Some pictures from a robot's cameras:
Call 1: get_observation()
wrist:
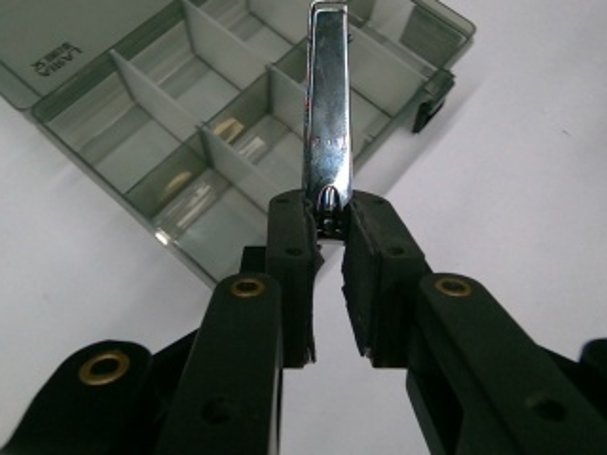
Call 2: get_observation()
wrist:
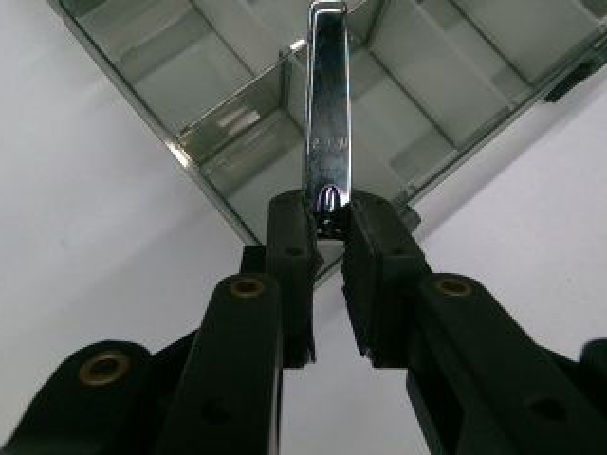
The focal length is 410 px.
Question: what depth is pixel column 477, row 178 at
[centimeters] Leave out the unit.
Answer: 18.0

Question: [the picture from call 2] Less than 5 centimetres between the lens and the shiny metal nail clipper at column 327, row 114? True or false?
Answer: False.

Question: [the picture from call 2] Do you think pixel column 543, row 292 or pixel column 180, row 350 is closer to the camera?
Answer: pixel column 180, row 350

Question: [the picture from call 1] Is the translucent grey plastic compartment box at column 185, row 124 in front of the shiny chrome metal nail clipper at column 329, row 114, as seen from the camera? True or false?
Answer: False.

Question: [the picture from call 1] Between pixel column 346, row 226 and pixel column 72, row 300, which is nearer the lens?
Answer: pixel column 346, row 226

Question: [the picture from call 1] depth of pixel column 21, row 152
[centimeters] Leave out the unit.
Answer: 22.3

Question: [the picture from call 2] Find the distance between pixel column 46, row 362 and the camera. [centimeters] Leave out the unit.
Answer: 15.4

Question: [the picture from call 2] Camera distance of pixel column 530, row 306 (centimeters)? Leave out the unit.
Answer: 17.3

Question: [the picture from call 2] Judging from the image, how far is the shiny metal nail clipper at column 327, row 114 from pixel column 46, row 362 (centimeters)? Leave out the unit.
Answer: 14.1

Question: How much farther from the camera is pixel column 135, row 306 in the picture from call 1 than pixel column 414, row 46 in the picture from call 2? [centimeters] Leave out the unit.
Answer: 4.2

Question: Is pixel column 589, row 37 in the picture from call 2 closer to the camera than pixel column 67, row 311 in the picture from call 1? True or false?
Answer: True.

